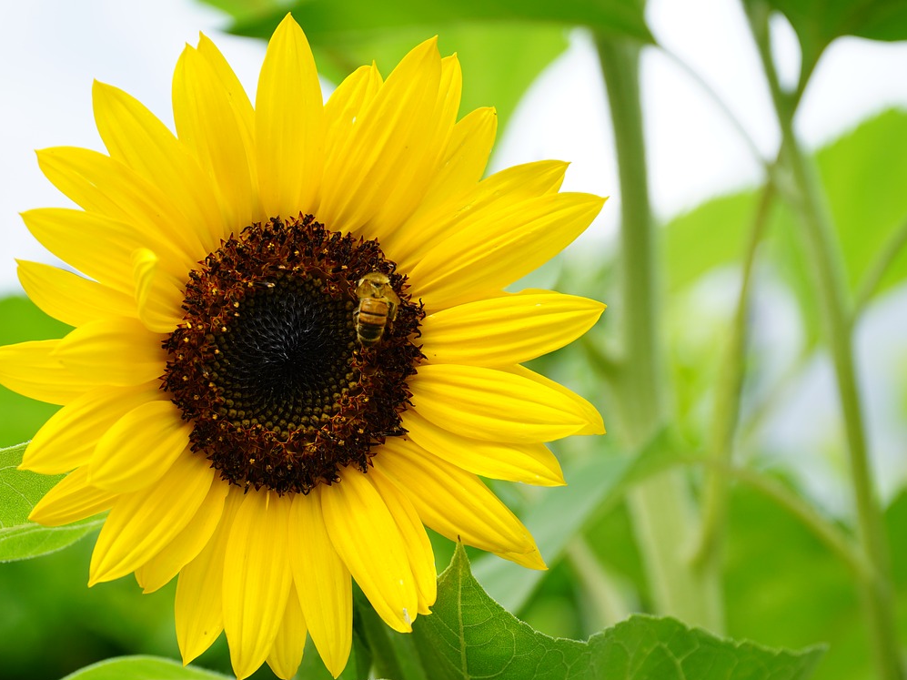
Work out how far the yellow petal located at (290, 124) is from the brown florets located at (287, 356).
5.3 centimeters

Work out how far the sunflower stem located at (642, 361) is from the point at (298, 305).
15.4 centimeters

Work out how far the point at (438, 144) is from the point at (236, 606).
9.2 centimeters

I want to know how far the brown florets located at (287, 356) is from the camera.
31.4 centimeters

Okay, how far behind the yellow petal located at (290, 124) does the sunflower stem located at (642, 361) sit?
16.5 centimeters

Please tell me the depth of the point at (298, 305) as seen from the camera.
31.8 centimeters

